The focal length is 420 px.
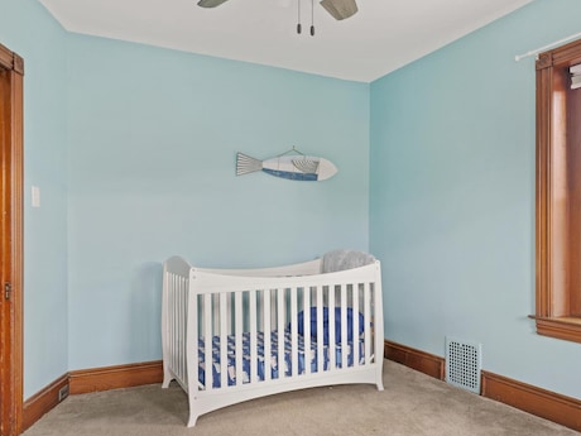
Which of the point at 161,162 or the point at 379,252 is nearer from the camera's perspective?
the point at 161,162

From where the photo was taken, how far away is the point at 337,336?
2.78 metres

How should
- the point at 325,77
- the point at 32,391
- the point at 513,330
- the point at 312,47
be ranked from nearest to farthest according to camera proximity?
the point at 32,391
the point at 513,330
the point at 312,47
the point at 325,77

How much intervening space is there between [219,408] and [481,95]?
2.57 metres

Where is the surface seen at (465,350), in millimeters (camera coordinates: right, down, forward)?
(1168, 894, 2840)

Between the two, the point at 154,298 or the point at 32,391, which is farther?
the point at 154,298

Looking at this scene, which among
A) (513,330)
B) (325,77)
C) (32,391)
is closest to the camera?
(32,391)

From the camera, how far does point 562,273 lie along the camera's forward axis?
8.05ft

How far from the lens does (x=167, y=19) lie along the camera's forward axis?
8.60 ft

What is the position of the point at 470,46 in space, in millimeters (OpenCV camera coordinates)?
(1193, -1140, 2932)

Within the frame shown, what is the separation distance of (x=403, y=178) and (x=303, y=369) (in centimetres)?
174

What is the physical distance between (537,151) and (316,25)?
60.3 inches

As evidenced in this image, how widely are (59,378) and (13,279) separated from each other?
2.66 feet

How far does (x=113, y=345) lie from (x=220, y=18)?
2253 millimetres

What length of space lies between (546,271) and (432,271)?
83cm

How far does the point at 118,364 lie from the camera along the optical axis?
2744 mm

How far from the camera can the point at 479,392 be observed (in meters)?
2.72

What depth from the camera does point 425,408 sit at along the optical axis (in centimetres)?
250

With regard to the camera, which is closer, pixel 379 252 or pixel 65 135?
pixel 65 135

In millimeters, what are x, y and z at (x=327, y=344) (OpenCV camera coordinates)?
(242, 835, 2729)

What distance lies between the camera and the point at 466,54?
2.96 metres

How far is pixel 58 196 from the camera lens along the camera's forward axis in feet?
8.40

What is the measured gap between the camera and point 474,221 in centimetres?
287
